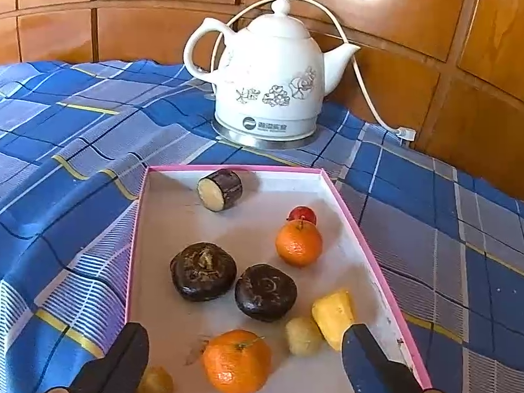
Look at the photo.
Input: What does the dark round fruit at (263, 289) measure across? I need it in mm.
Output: 42 mm
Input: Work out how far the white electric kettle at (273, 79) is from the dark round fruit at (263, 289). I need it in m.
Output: 0.270 m
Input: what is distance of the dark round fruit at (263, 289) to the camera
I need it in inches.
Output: 9.2 in
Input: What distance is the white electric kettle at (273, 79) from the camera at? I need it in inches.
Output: 14.9 in
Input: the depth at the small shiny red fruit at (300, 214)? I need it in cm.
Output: 30.6 cm
